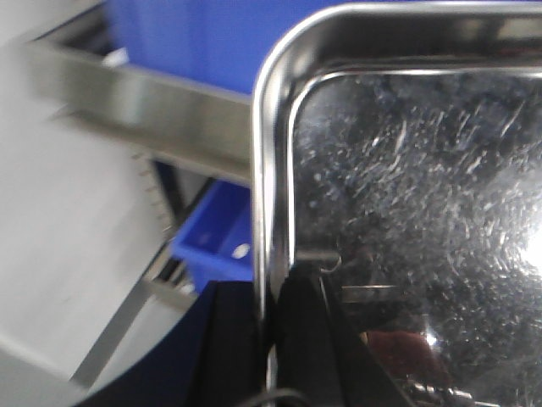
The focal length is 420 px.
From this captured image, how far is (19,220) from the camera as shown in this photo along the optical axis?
678 millimetres

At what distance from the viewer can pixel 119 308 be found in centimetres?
107.2

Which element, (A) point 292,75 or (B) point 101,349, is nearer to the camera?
(A) point 292,75

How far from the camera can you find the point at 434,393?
0.453 feet

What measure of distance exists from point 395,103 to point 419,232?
4.4cm

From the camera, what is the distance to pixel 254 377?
7.5 cm

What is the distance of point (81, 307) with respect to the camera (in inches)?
36.63

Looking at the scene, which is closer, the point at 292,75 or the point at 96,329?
the point at 292,75

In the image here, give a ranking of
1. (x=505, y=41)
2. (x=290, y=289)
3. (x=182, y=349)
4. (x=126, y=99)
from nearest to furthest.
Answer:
1. (x=182, y=349)
2. (x=290, y=289)
3. (x=505, y=41)
4. (x=126, y=99)

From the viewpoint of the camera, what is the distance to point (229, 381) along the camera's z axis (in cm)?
7.3

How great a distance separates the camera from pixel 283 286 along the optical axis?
0.358 feet

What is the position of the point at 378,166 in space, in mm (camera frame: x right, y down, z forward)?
(40, -6, 141)

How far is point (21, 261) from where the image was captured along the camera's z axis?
72.4 centimetres

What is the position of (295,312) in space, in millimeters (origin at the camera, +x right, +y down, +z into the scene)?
(8, 28, 93)

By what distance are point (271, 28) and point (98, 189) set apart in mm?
570

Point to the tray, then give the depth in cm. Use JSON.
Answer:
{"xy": [424, 170], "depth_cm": 14.0}

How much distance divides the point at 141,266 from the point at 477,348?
3.265 feet

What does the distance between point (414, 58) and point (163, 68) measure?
0.281m
